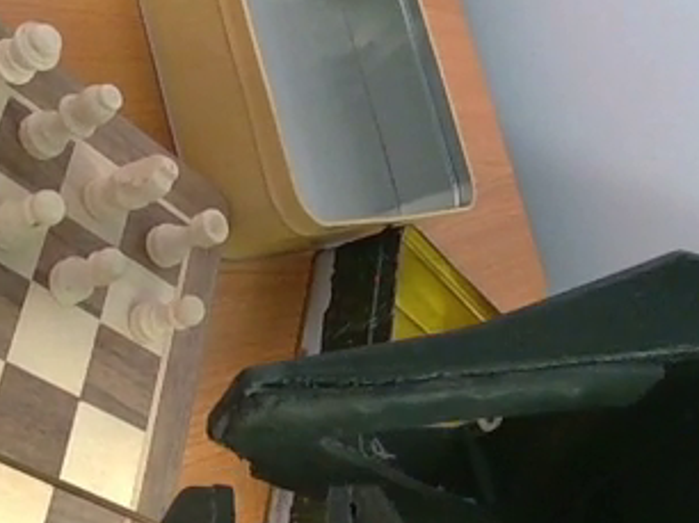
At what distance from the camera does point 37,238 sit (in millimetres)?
297

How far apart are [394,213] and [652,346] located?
0.413 metres

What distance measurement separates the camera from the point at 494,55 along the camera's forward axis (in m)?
0.803

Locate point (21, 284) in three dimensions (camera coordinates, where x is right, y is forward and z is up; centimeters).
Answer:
(-10.8, 28.7, -0.8)

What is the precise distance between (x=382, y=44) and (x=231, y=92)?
0.614ft

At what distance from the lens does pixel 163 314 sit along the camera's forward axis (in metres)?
0.320

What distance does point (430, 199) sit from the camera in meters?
0.535

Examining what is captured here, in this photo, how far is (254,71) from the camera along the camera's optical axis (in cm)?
37.6

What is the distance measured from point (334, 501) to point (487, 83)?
75.4 centimetres

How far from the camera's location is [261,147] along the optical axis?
378 millimetres

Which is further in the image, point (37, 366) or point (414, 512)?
point (37, 366)

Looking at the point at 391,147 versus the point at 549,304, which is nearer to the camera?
the point at 549,304

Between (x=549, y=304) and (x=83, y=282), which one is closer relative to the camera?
(x=549, y=304)

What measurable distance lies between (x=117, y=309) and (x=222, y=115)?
0.111 metres

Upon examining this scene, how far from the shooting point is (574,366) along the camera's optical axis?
0.128 metres

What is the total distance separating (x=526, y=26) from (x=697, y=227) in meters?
0.222

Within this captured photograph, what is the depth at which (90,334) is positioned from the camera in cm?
30.5

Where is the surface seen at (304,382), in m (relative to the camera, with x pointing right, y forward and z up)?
(-0.006, 0.118, -0.016)

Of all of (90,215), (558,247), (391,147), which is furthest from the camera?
(558,247)

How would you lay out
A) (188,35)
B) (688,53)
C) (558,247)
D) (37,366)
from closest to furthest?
1. (37,366)
2. (188,35)
3. (688,53)
4. (558,247)

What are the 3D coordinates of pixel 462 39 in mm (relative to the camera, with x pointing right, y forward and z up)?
(90, 722, 179)

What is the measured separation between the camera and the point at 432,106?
1.747ft

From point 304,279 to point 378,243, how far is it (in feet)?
0.143
